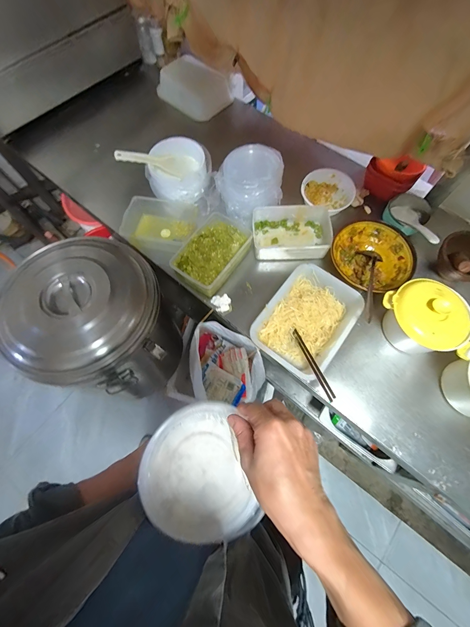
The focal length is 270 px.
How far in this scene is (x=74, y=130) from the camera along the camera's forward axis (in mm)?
1170

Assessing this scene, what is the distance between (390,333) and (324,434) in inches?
32.46

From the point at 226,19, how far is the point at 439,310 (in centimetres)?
109.0

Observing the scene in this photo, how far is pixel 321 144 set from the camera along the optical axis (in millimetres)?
1007

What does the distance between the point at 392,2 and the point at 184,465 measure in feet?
3.314

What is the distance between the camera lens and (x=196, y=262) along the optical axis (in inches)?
31.00

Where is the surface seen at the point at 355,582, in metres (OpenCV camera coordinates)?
(0.102, 0.226, 0.230)

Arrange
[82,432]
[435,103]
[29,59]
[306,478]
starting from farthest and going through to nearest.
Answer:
[82,432] → [29,59] → [435,103] → [306,478]

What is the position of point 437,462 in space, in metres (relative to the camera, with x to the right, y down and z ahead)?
(0.481, 0.353, 0.650)

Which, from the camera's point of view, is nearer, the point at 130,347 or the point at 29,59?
the point at 130,347

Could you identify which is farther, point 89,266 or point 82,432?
point 82,432

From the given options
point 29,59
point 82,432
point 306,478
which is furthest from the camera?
point 82,432

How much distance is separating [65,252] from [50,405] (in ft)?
3.558

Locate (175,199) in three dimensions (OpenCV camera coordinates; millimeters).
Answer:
(-188, -360, 866)

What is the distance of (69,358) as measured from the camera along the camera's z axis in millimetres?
666

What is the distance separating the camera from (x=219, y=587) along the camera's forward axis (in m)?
0.236

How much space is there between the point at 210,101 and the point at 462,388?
130.0 cm

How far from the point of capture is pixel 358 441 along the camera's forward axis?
3.057ft

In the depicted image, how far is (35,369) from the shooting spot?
0.677m

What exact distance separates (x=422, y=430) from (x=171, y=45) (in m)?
1.592

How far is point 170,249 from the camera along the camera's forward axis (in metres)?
0.833

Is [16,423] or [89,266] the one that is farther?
[16,423]

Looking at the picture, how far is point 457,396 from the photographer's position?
68.4cm
